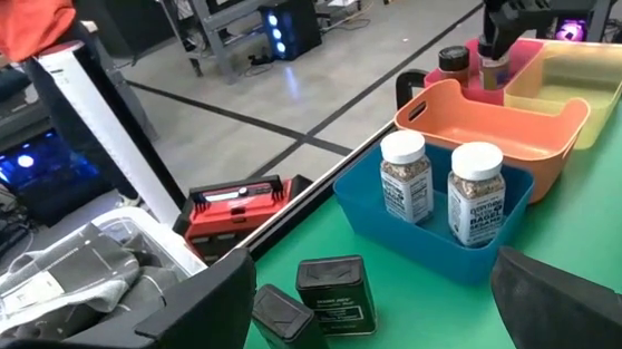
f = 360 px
What's the lateral misalignment of the blue bin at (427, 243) relative to the jaws? Report lengths in millimetres. Return JSON. Positive means right.
Answer: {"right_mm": 74}
What distance is the blue bin from the camera at? Report lengths in millimetres. Return JSON.
Answer: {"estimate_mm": 351}
